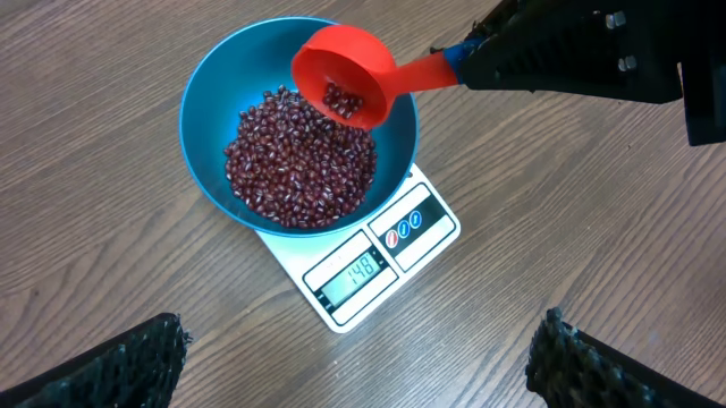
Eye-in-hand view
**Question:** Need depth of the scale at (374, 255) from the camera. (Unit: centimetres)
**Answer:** 32.7

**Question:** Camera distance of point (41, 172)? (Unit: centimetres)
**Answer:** 32.9

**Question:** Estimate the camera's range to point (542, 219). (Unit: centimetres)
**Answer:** 37.5

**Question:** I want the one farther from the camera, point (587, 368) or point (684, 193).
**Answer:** point (684, 193)

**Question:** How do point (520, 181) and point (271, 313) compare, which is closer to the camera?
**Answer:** point (271, 313)

